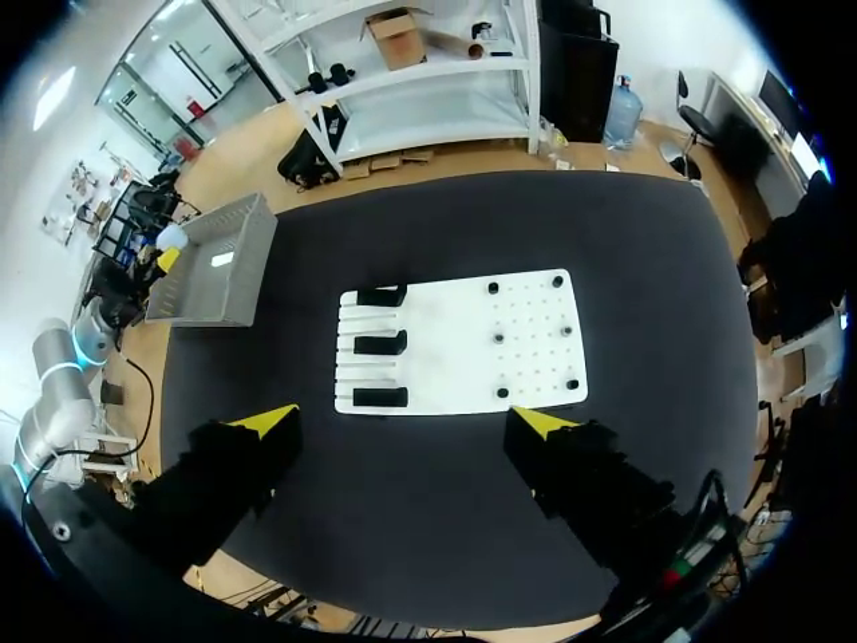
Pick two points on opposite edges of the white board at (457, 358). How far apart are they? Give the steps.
Physical size ≈ 15.6 cm
Edge pixels: (449, 281), (463, 413)
Size in pixels = √((463 − 449)² + (413 − 281)²) = 133 px
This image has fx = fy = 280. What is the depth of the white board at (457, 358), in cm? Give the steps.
Depth = focal length × physical size ÷ size in pixels = 280 × 15.6 ÷ 133 = 32.8 cm
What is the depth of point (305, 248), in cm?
43.2
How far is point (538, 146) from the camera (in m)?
1.223
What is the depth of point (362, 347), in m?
0.318
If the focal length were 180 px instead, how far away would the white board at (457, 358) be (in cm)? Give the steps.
Depth = focal length × physical size ÷ size in pixels = 180 × 15.6 ÷ 133 = 21.1 cm
